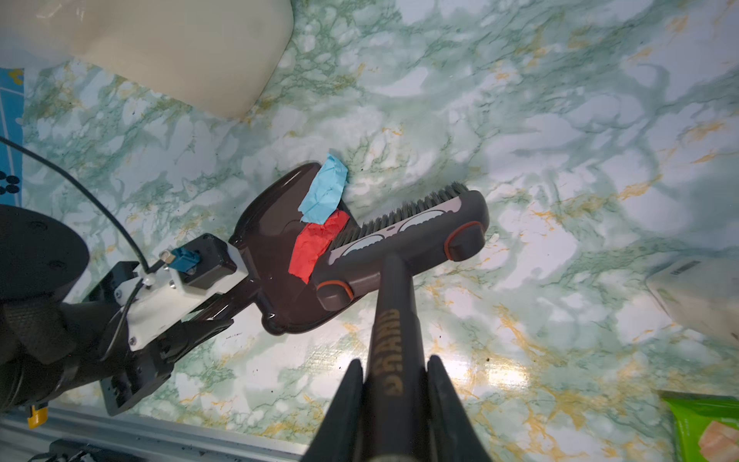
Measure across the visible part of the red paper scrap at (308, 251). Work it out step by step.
True size ≈ 8.6 cm
Opposite edges: (293, 275), (333, 212)
Apparent size = √((333 − 293)² + (275 − 212)²) = 75 px
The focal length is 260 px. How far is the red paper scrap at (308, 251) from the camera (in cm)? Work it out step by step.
Distance from the camera = focal length × true size / apparent size = 260 × 8.6 / 75 = 29.8 cm
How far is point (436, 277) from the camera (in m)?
0.281
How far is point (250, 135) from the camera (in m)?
0.357
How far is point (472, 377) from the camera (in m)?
0.267
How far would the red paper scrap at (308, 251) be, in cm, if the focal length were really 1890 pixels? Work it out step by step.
Distance from the camera = focal length × true size / apparent size = 1890 × 8.6 / 75 = 216.7 cm
